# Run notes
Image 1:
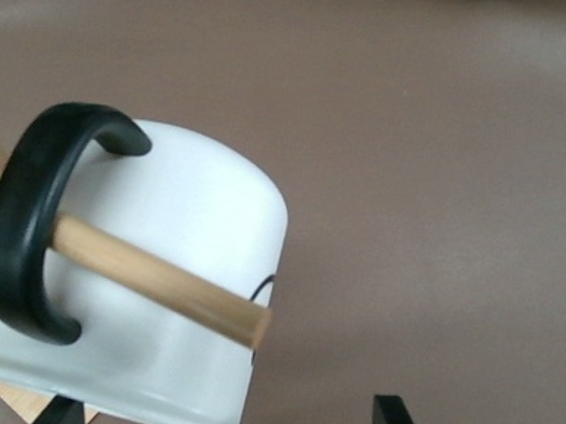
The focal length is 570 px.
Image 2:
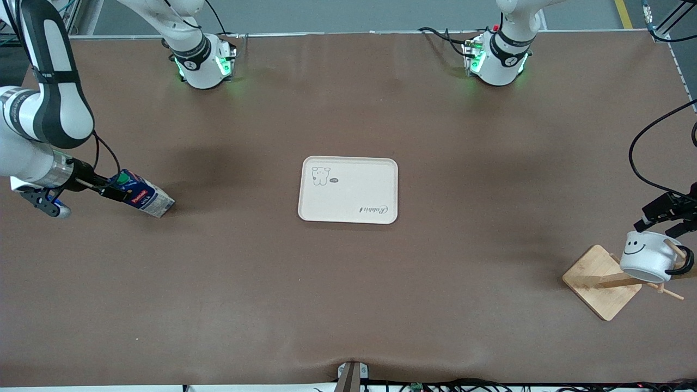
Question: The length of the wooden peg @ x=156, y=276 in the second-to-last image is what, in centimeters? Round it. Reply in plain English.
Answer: About 5 cm.

